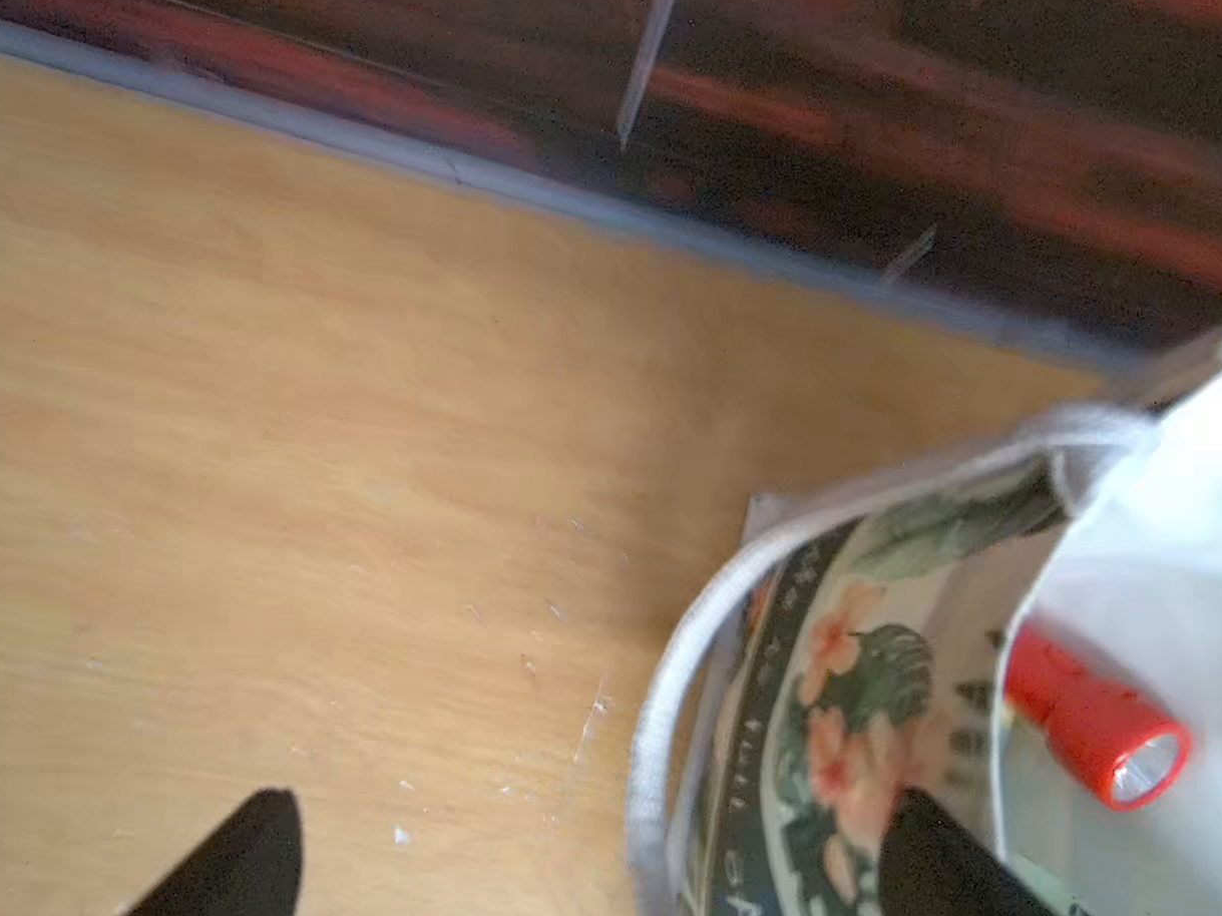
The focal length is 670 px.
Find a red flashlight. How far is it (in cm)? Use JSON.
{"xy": [1088, 730], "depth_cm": 29.3}
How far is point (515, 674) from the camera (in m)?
0.364
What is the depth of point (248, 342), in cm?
39.0
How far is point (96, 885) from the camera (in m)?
0.299
